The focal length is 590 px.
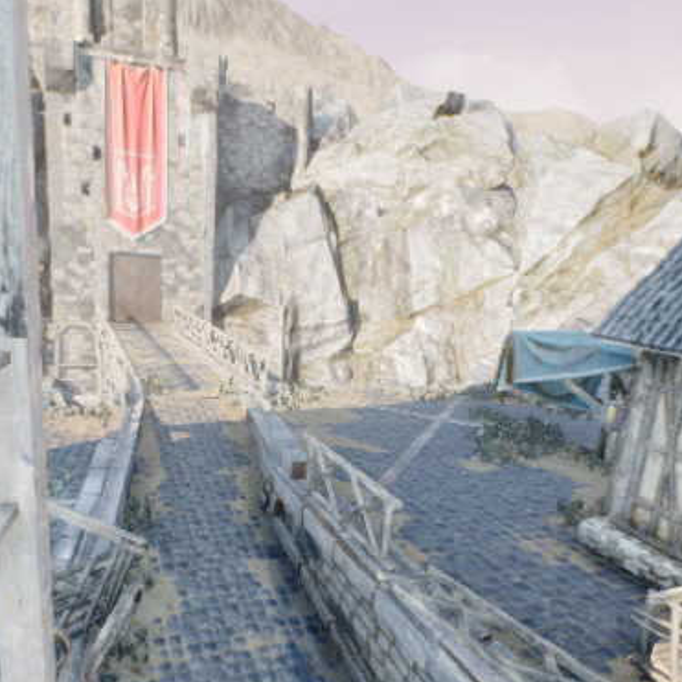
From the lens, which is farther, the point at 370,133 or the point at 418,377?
the point at 370,133

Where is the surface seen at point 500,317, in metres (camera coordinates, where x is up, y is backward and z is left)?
(1.02, -30.81, -7.79)

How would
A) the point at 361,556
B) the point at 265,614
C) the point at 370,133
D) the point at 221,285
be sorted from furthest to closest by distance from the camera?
1. the point at 370,133
2. the point at 221,285
3. the point at 265,614
4. the point at 361,556

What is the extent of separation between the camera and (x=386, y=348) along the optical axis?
33.4m

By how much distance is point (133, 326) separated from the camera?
32385mm

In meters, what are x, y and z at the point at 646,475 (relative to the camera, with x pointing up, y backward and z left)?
(-2.12, -9.46, -4.64)

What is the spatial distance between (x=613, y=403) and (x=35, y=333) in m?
9.58

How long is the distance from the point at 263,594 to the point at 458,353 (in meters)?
23.1

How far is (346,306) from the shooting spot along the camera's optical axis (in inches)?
1413

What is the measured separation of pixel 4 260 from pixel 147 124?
3300 centimetres

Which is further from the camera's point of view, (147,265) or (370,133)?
(370,133)

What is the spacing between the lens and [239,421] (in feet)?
53.9

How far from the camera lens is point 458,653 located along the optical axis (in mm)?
6462

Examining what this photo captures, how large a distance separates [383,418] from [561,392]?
5.01 metres

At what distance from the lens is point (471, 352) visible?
3111 cm

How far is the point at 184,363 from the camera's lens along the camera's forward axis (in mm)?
22668

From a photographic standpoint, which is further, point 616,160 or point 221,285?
point 221,285

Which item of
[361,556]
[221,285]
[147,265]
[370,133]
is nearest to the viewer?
[361,556]

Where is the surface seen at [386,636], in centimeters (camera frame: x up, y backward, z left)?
(-409, -781, -62)

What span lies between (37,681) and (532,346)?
1095 centimetres

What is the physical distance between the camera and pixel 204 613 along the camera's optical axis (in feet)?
30.3

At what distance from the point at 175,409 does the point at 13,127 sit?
14504mm

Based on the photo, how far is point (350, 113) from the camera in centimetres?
4197
